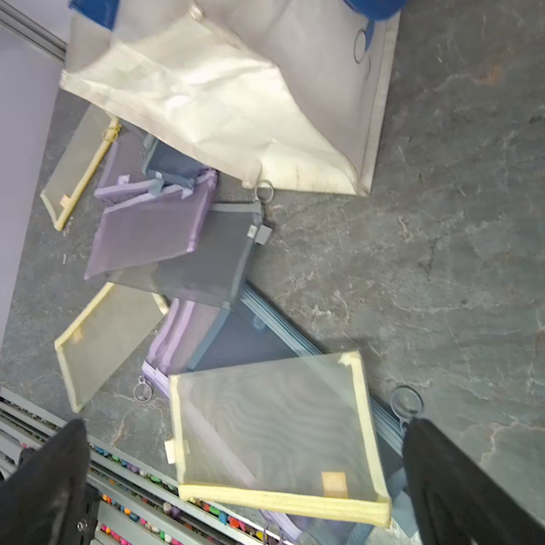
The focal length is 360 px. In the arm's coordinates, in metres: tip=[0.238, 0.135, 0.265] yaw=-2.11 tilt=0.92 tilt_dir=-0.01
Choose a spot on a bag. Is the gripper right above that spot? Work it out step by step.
Bag: at (229, 46)
Where the gripper would land: (418, 385)
Error right in the image ≈ -0.041 m
Error up in the image ≈ 0.174 m
Image right, in the arm's axes = (cos(yaw), sin(yaw)) = (cos(-2.11), sin(-2.11)) = (-0.513, -0.858)
Image up, in the arm's axes = (-sin(yaw), cos(yaw)) = (0.858, -0.513)
Move = error right × image right + error up × image up = -0.041 × (-0.513, -0.858) + 0.174 × (0.858, -0.513) = (0.170, -0.054) m
Goal = tip + move = (0.238, 0.135) + (0.170, -0.054) = (0.408, 0.081) m
Distance to move = √(0.170² + (-0.054)²) = 0.178 m
Lined up (within 0.02 m)? 0.178 ≥ 0.02, so no
